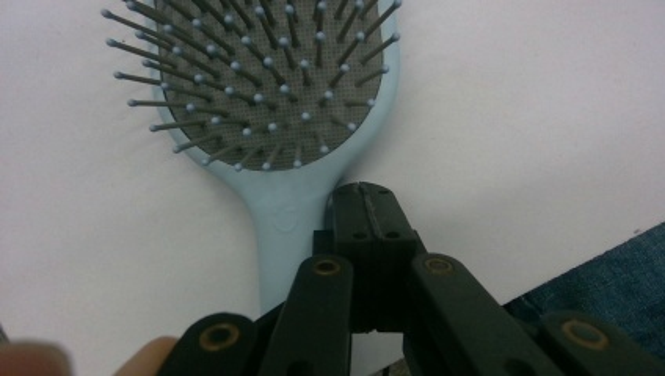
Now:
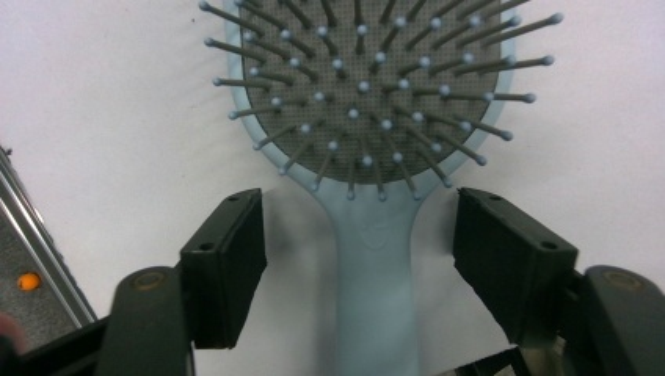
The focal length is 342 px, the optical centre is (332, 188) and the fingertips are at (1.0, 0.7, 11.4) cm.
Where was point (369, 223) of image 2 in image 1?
[279, 207]
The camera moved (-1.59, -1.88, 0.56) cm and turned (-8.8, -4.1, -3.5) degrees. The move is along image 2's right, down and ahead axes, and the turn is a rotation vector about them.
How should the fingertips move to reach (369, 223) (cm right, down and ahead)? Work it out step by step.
In image 1: (279, 207)
Lens distortion: small
Corrected for the turn = (279, 207) rotated by (8.8, 4.1, 3.5) degrees = (304, 152)
Shift in y = 152 - 223 = -71 px
Pixels from centre = 152 - 188 = -36 px
Depth = (focal length · move down - pixels from centre · move ahead) / shift = (342 · (-1.88) - (-36) · 0.56) / (-71) = (-642.96 - (-20.16)) / (-71) = -622.8 / (-71) = 8.8 cm
Right of the camera = (x - centre x) · depth / focal length = (369 - 332) · 8.8 / 342 = 1.0 cm
Down from the camera = (y - centre y) · depth / focal length = (223 - 188) · 8.8 / 342 = 0.9 cm
Offset = (right, down, depth) - fingertips = (1.0, 0.9, 8.8) - (1.0, 0.7, 11.4) = (0.0, 0.2, -2.6) cm
If I closed now, would that point be between the fingertips? maybe
